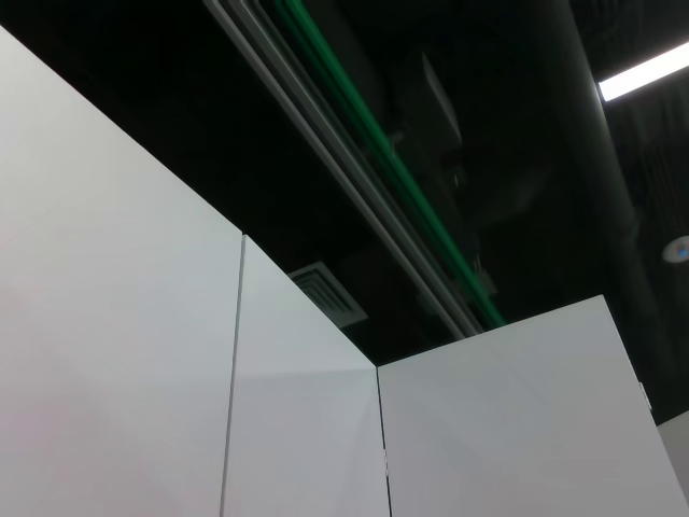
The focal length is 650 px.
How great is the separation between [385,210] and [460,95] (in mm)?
633

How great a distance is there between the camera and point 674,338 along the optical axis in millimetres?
5102

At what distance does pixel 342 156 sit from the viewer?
267.4cm

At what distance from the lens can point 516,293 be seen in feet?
13.91

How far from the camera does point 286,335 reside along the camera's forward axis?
3.084 feet

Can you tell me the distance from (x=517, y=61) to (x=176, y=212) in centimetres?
242.2

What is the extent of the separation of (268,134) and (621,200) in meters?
1.95

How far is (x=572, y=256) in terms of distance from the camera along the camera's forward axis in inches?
156.89

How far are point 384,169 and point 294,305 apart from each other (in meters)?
1.90

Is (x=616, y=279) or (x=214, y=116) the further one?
(x=616, y=279)

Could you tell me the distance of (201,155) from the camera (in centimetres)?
293.4

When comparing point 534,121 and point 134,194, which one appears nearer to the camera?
point 134,194

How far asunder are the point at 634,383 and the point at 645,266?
3655mm

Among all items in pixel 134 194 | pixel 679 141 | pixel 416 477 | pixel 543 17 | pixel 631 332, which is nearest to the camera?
pixel 134 194

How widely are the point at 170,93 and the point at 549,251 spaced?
2.38m

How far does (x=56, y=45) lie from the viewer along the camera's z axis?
2.48 meters

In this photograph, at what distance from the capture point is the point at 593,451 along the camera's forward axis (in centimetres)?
95.3

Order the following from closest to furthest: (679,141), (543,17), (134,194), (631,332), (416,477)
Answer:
1. (134,194)
2. (416,477)
3. (543,17)
4. (679,141)
5. (631,332)

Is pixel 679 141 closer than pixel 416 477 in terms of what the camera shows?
No

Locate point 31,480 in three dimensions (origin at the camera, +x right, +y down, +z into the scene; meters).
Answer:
(-0.223, 0.160, 0.484)

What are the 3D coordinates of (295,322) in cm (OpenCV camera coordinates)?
(-6.3, 9.2, 98.2)

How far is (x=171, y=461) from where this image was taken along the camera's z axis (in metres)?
0.62

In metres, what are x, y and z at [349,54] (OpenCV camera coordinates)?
(0.049, -0.850, 2.696)
